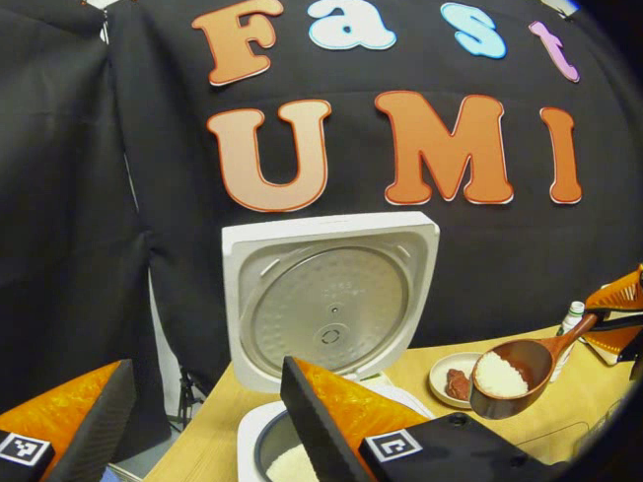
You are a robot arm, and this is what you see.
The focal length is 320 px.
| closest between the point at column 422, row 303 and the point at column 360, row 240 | the point at column 360, row 240 |
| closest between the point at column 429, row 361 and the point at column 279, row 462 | the point at column 279, row 462 |
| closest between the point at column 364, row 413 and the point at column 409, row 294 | the point at column 364, row 413 |
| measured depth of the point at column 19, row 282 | 0.385 m |
